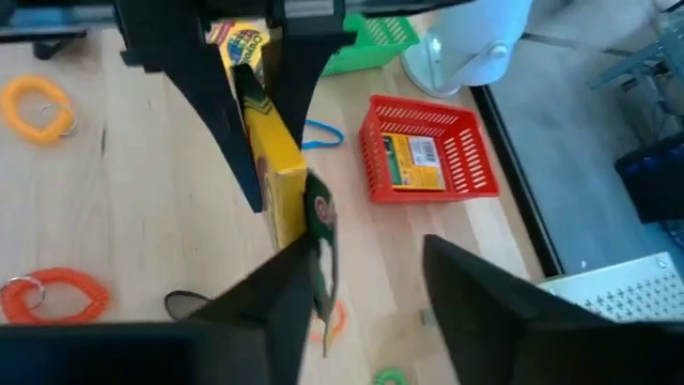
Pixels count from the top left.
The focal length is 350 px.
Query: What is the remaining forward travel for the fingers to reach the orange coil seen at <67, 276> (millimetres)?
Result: roughly 109 millimeters
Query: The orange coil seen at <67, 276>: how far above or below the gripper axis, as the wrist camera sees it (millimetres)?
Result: 85 millimeters down
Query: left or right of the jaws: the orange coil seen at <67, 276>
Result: left
